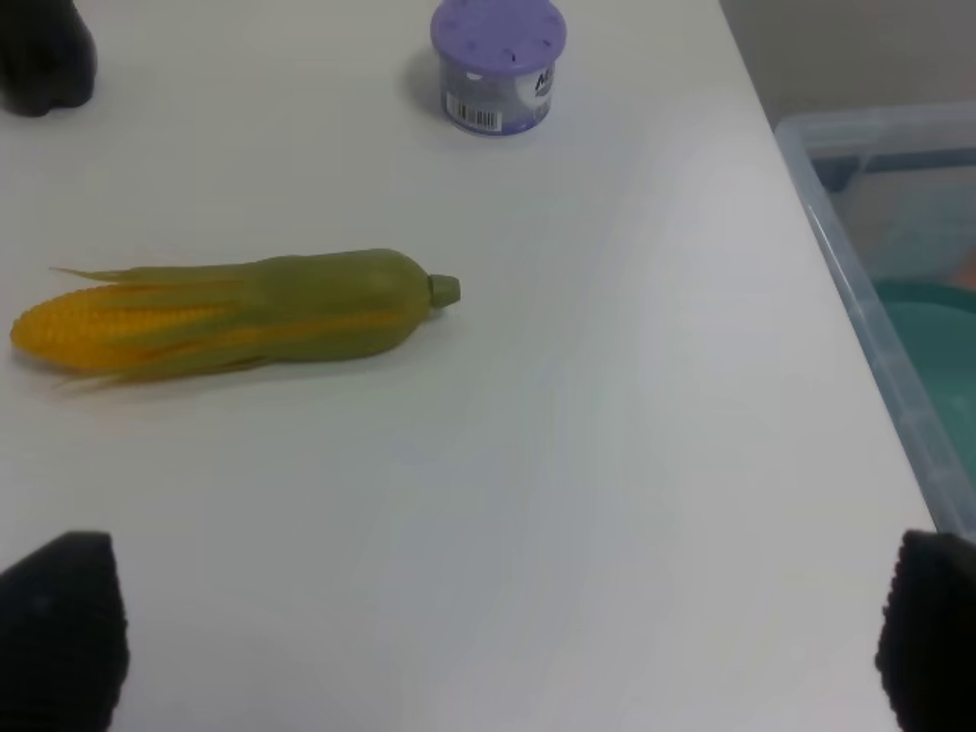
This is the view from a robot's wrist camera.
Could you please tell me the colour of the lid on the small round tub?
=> Purple
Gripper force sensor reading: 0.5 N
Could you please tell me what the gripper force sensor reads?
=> 0.5 N
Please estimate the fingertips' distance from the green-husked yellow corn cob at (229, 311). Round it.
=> 32 centimetres.
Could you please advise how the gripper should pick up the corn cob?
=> Grip it gently across the middle of its husk, keeping clear of the thin, loose leaf tips.
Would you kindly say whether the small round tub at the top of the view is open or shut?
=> The tub is shut, with its lid on.
